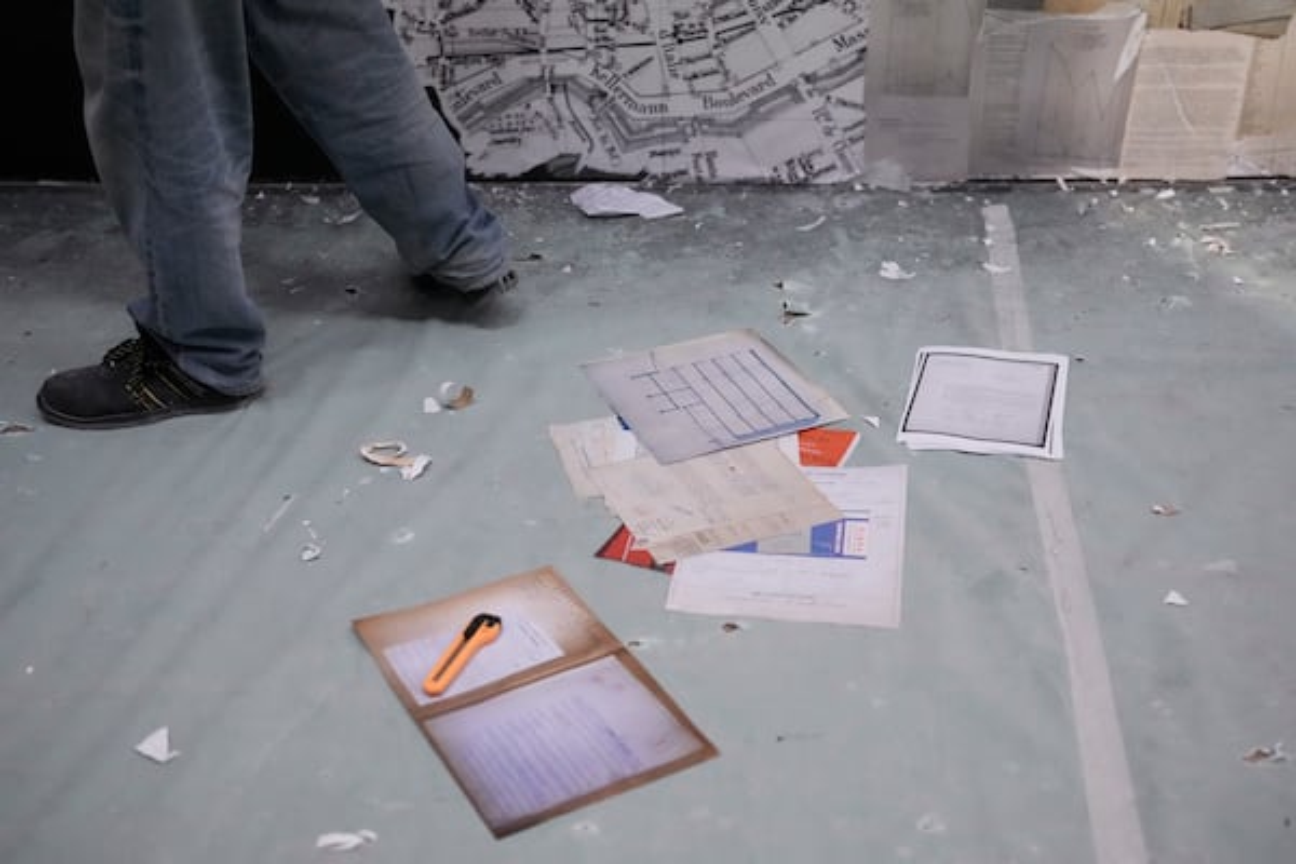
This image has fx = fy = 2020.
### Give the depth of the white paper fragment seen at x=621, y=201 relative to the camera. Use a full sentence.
The z-distance from the camera to the white paper fragment seen at x=621, y=201 is 11.0 feet.

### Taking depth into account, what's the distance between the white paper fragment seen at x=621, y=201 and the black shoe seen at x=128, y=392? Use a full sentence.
The vector from the white paper fragment seen at x=621, y=201 to the black shoe seen at x=128, y=392 has a length of 3.2 feet.

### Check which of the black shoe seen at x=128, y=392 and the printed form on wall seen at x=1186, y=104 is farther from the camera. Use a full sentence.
Given the black shoe seen at x=128, y=392 and the printed form on wall seen at x=1186, y=104, the farther one from the lens is the printed form on wall.

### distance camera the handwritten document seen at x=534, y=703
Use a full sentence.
Measured from the camera, the handwritten document seen at x=534, y=703 is 7.3 feet away.

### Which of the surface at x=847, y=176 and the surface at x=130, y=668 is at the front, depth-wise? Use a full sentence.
Of the surface at x=847, y=176 and the surface at x=130, y=668, nearest the camera position is the surface at x=130, y=668.

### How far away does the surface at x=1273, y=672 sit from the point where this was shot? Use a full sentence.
The surface at x=1273, y=672 appears at a camera distance of 7.4 feet.

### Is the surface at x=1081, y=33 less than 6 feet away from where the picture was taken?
no

